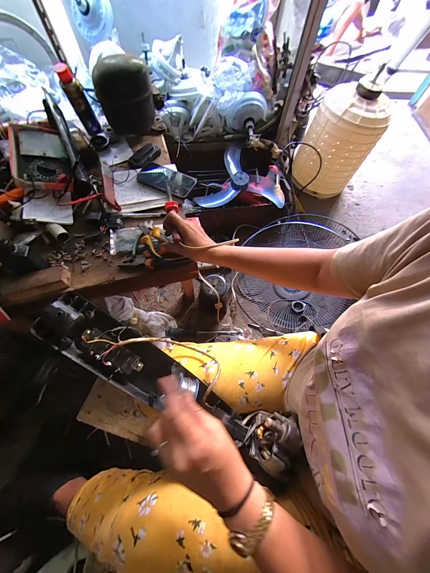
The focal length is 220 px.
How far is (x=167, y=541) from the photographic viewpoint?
295mm

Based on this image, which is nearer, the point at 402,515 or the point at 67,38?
the point at 402,515

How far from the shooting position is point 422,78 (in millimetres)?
1600

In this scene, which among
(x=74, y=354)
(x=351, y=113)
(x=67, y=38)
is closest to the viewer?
(x=74, y=354)

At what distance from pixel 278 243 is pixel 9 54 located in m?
1.22

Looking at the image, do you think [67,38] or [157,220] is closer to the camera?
[157,220]

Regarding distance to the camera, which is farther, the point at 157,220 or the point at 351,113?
the point at 351,113

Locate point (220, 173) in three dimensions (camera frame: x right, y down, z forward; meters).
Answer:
(0.025, -0.480, 0.948)

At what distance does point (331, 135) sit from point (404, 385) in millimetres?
1011

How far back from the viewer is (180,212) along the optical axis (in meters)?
0.62

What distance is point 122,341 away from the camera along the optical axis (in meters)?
0.32

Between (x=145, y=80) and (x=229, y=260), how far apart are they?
57.1 cm

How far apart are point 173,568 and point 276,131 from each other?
4.146ft

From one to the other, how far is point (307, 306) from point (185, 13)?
4.210 ft

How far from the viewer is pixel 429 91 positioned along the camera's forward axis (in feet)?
4.38

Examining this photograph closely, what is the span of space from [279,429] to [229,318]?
1.660ft

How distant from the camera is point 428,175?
118.8 centimetres

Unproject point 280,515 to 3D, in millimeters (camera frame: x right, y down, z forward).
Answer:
(71, 252, 246)

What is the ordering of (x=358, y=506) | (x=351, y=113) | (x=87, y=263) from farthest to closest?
(x=351, y=113), (x=87, y=263), (x=358, y=506)

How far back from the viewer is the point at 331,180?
40.15 inches

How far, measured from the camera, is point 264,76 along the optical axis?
2.673 ft

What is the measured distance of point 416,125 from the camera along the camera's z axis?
1.42 m

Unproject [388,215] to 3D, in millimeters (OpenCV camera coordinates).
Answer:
(846, -348, 1090)
